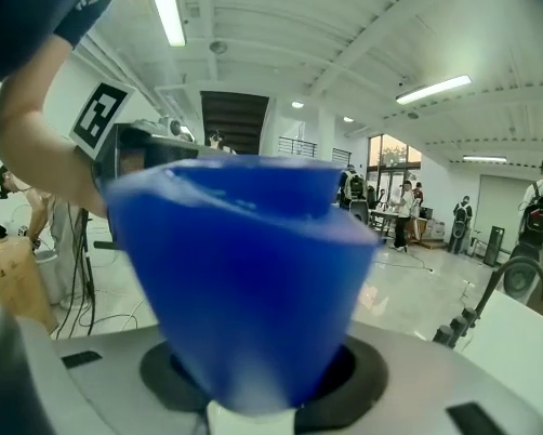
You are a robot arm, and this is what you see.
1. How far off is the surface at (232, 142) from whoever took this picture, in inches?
About 153.0 in from the camera.
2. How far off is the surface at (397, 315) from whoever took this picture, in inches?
About 48.4 in from the camera.
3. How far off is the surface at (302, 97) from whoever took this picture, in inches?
About 105.0 in from the camera.
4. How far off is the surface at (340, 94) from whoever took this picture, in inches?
About 106.7 in from the camera.
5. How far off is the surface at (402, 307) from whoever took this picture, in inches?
About 52.6 in from the camera.
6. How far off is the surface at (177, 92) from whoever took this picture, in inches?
About 97.1 in from the camera.
